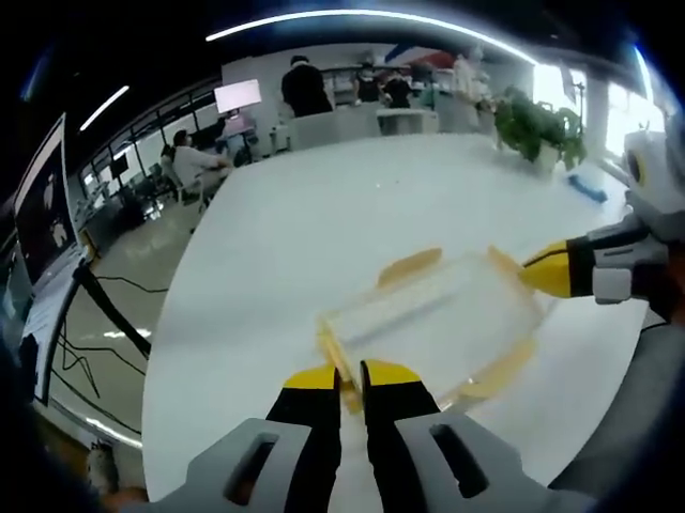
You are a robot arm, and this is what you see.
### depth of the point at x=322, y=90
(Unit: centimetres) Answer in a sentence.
That's 162.7 cm.

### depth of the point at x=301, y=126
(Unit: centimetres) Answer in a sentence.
That's 87.3 cm.

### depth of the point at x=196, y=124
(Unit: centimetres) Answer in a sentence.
That's 282.3 cm.

